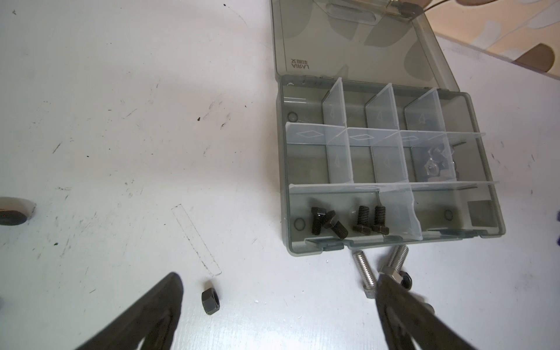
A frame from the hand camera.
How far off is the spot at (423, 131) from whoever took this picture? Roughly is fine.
The spot at (423, 131) sits about 252 mm away.
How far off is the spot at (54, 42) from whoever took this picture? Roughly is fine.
The spot at (54, 42) sits about 242 mm away.
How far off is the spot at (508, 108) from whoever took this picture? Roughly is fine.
The spot at (508, 108) sits about 383 mm away.
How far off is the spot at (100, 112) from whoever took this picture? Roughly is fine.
The spot at (100, 112) sits about 235 mm away.
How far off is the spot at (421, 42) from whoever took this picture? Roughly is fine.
The spot at (421, 42) sits about 368 mm away.
